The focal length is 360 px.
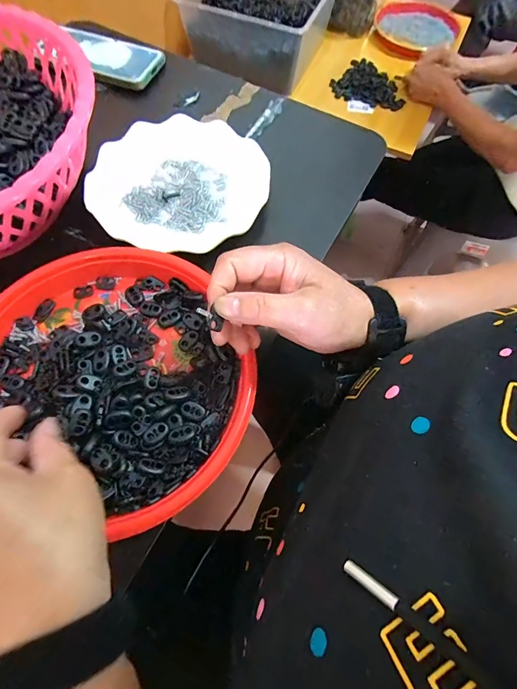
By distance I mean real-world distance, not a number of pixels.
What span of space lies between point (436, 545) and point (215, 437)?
17.7 centimetres

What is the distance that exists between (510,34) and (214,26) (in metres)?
1.15

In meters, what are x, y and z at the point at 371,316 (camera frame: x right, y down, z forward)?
(0.082, -0.020, 0.263)

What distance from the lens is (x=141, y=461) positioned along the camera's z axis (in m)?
0.28

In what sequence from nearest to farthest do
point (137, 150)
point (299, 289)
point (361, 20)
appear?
1. point (299, 289)
2. point (137, 150)
3. point (361, 20)

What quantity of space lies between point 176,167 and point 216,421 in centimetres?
29.2

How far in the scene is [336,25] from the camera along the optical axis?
87.5 cm

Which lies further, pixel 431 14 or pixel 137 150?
pixel 431 14

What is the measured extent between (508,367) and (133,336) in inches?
11.05

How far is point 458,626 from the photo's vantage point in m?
0.13

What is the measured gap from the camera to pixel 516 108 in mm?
1058

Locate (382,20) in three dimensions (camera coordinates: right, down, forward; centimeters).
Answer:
(31.0, -80.7, 90.6)

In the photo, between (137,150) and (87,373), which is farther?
(137,150)

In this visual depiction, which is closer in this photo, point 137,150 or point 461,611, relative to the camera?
point 461,611

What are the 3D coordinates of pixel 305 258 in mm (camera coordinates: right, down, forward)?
(32, -60, 252)

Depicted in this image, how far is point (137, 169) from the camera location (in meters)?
0.40

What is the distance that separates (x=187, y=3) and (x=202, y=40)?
0.06 meters

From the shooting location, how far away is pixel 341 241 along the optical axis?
130.3cm

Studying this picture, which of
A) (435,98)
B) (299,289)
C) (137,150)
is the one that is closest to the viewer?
(299,289)

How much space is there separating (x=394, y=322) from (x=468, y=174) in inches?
28.82

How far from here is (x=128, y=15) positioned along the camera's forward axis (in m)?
0.70

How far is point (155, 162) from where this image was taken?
41.0cm

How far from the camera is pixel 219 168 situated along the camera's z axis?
16.22 inches
